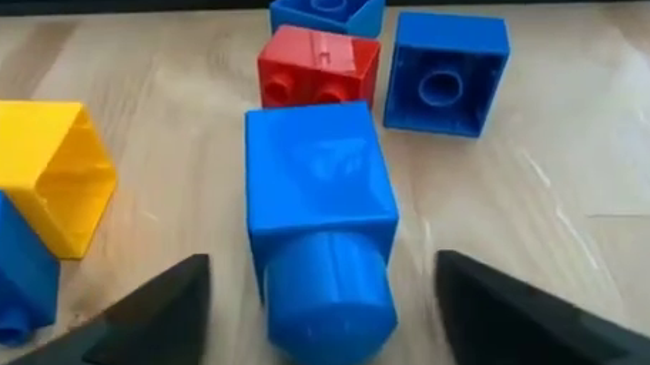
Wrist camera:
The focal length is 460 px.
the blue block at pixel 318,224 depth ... 9.2 cm.
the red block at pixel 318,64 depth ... 12.9 cm.
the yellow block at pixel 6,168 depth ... 10.1 cm.
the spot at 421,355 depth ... 10.8 cm.
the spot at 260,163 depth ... 10.2 cm.
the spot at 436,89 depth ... 14.8 cm.
